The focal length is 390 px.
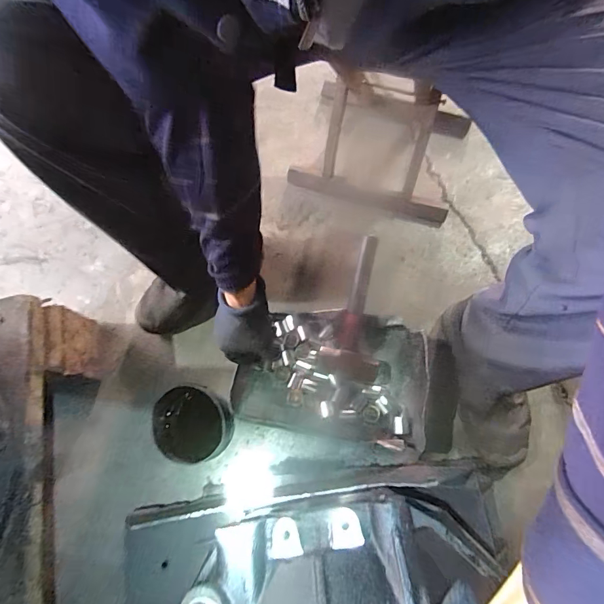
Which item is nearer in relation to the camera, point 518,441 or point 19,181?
point 518,441

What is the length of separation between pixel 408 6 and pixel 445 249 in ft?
1.863

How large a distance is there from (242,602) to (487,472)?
0.471m

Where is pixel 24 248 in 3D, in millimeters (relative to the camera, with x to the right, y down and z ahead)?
(-559, -108, 793)

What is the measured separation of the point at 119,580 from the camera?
0.602 m

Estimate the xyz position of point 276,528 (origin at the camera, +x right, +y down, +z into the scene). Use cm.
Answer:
(-2.2, 19.3, 33.4)

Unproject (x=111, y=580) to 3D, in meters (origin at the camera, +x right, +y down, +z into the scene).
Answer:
(-0.291, 0.423, 0.599)

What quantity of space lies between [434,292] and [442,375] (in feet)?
0.501

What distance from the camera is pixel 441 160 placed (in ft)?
2.659

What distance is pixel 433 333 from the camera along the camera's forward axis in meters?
0.699

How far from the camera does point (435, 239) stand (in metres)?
0.757

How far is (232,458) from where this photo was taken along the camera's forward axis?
0.647m

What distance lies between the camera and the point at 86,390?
69.5 cm

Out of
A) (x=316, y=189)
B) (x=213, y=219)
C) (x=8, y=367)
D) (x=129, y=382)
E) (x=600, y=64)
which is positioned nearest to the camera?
(x=600, y=64)

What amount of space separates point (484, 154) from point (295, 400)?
62.2 centimetres

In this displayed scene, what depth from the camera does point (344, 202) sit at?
774 mm

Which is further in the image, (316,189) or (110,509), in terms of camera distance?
(316,189)

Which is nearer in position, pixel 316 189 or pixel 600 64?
pixel 600 64

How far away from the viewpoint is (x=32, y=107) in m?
0.347

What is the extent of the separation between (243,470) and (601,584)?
1.796ft

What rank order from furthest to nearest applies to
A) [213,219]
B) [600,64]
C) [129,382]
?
[129,382] → [213,219] → [600,64]

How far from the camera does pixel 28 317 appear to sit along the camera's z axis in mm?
568

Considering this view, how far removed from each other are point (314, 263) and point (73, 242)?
0.491 metres
